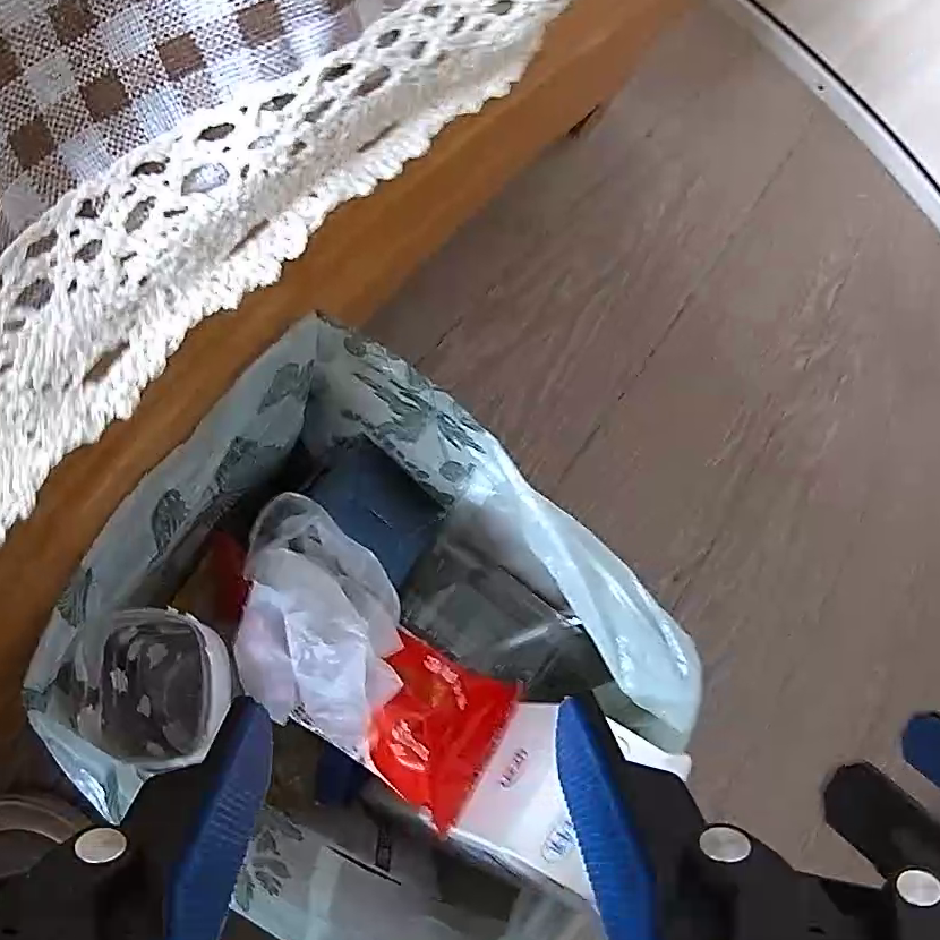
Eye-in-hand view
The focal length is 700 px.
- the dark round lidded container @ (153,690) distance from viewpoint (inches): 10.7
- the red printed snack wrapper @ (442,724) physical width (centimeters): 5.1
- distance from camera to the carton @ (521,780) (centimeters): 27.2
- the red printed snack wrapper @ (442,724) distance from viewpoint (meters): 0.290
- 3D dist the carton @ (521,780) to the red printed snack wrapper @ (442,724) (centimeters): 4.2
